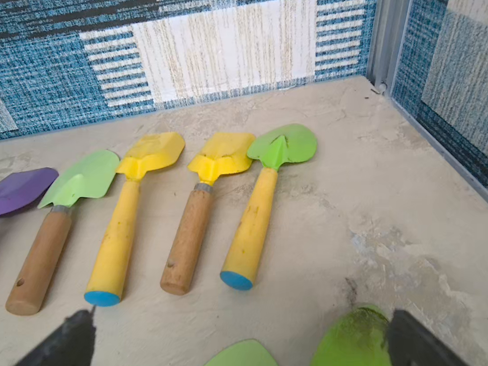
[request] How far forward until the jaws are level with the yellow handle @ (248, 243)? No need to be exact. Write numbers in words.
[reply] eleven centimetres
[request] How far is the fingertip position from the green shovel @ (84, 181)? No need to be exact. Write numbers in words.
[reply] twenty-eight centimetres
